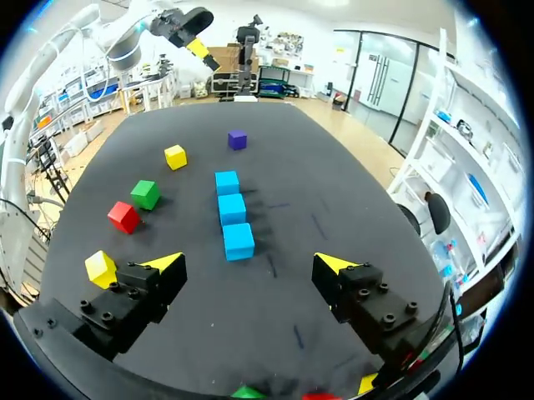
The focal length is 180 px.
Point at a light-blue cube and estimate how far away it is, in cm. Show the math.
Location: (238, 235)
Endpoints: (225, 243), (253, 240)
Apparent size = √((253 − 225)² + (243 − 240)²) = 28 px
True size ≈ 2.9 cm
Distance = focal length × true size ÷ apparent size = 180 × 2.9 ÷ 28 = 18.6 cm
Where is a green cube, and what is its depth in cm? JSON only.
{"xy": [145, 193], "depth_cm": 20.8}
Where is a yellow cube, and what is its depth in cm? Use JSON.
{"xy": [175, 154], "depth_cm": 28.0}
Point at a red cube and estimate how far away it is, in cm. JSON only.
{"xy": [123, 216], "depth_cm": 17.7}
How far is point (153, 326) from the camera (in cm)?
11.9
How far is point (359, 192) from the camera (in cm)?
29.6
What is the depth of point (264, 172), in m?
0.31
